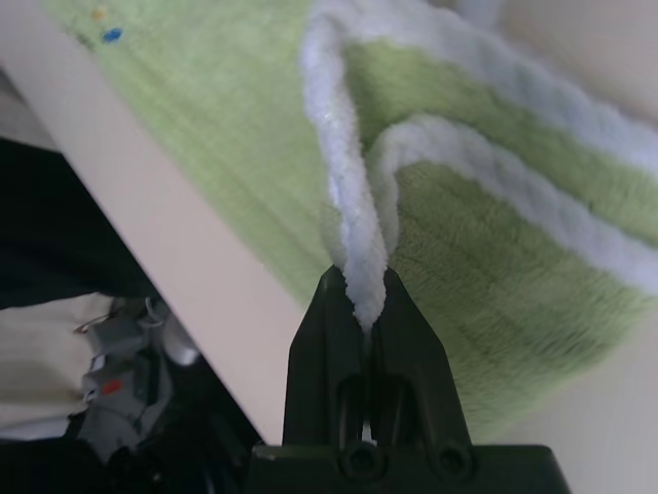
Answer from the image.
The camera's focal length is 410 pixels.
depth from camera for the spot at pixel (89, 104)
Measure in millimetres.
~289 mm

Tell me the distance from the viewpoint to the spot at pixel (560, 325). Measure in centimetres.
~13.3 cm

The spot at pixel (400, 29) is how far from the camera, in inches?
~5.8 in

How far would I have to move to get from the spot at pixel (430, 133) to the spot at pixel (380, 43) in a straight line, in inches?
~1.6 in

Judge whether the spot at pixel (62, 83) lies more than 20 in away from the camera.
no

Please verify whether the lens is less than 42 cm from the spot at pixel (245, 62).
yes

